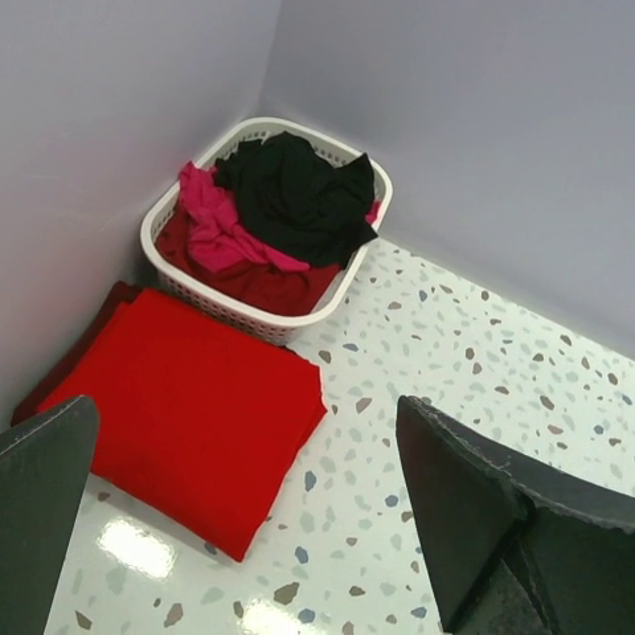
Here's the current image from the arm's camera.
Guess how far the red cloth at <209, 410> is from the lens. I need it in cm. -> I'd say 50.1 centimeters.
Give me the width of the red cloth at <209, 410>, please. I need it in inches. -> 9.1 inches, roughly.
